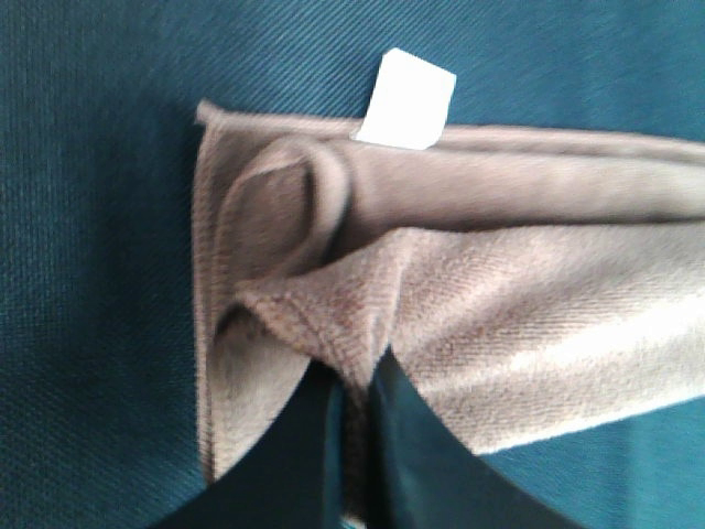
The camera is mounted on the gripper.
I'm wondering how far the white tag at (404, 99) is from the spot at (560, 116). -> 3 in
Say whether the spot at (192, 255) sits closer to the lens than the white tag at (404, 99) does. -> Yes
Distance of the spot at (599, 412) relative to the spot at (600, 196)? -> 3 in
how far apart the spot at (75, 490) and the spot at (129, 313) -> 2 in
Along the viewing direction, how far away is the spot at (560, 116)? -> 8 in
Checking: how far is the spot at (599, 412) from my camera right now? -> 8 in
